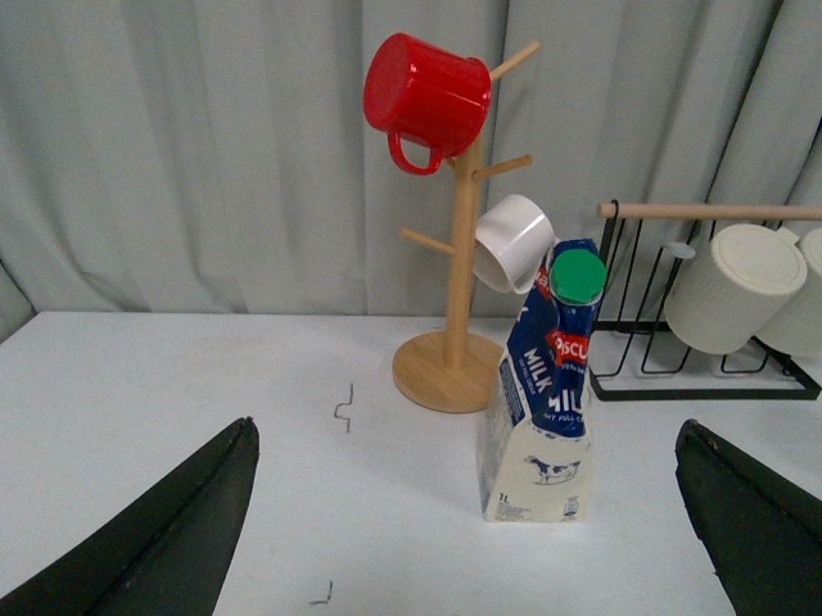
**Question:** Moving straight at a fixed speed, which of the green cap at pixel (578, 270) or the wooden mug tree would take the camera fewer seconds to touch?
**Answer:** The green cap

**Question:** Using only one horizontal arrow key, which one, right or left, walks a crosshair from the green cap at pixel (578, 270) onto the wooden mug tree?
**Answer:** Left

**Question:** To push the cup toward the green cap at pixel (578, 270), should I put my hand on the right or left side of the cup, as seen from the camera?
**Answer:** Left

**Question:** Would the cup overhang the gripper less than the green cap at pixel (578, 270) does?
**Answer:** No

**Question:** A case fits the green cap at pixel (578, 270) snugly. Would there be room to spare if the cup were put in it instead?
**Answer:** No

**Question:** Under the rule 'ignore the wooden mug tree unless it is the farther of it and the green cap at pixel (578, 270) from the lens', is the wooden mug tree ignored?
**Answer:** No

